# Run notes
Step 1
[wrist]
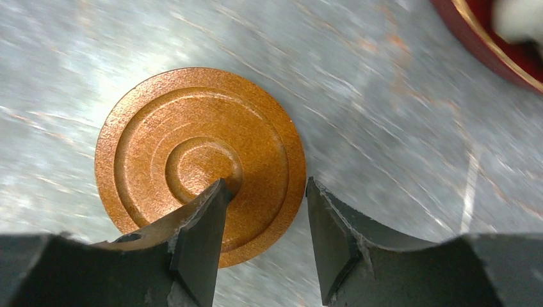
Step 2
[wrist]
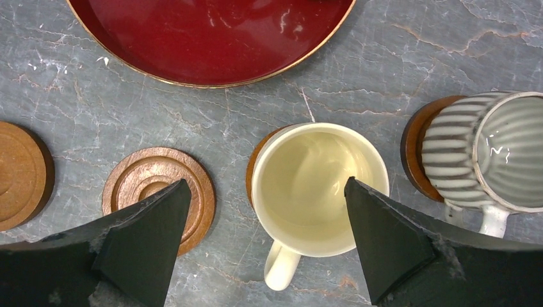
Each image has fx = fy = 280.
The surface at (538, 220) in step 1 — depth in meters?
0.171 m

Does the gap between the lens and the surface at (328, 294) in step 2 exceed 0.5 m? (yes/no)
No

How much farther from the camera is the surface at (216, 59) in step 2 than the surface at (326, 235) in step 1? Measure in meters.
0.179 m

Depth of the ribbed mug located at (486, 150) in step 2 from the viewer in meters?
0.268 m

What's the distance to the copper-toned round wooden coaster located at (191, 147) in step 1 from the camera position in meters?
0.145 m

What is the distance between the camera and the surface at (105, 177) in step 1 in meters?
0.142 m

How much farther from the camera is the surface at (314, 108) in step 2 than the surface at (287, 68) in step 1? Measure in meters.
0.134 m

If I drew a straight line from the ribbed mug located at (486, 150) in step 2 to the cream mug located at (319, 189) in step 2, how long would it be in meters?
0.169 m

